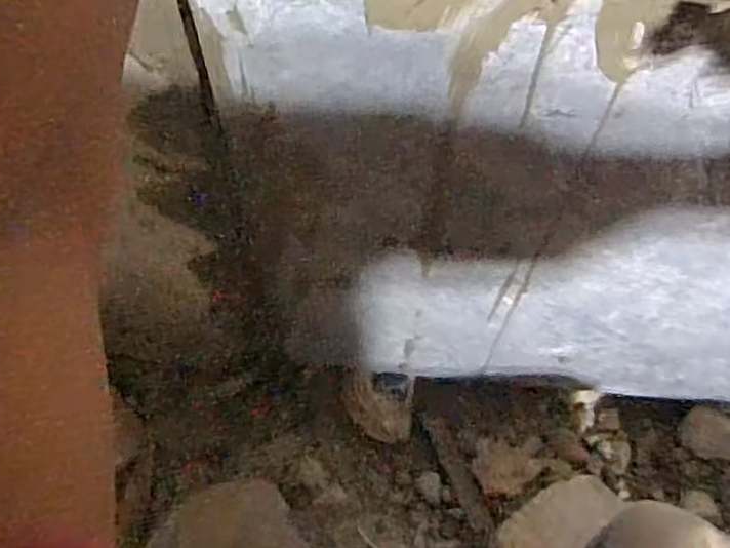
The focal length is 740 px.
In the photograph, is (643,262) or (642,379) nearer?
(643,262)

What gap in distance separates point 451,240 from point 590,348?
253 millimetres

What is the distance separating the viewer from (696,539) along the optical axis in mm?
641

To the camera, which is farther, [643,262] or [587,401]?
[587,401]

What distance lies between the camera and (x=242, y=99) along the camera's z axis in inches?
17.47

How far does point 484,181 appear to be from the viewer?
50.2 cm

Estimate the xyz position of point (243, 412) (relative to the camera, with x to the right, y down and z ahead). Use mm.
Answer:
(-139, 158, 863)

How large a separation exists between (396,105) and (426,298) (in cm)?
27.5

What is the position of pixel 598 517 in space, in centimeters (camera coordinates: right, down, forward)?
(24.5, 25.6, 77.0)

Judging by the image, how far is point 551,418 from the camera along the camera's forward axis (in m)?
0.90

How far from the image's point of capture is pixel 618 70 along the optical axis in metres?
0.39

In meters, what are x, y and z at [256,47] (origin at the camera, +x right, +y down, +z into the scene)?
(-0.058, -0.122, 0.406)

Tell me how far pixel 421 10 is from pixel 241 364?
0.57 metres

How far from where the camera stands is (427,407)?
87.9 cm

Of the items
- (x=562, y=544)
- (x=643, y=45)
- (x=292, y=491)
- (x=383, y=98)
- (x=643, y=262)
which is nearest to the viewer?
(x=643, y=45)

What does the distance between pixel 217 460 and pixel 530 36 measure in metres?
0.64

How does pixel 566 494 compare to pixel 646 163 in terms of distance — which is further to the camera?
pixel 566 494

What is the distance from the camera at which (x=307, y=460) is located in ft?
2.81

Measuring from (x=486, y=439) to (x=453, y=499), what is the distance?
7.8 cm

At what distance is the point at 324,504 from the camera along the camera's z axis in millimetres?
847

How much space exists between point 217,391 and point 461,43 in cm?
57.5

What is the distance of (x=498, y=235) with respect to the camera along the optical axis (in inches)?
22.23

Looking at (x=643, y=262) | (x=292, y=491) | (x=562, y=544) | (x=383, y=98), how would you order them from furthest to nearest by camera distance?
(x=292, y=491) > (x=562, y=544) > (x=643, y=262) > (x=383, y=98)
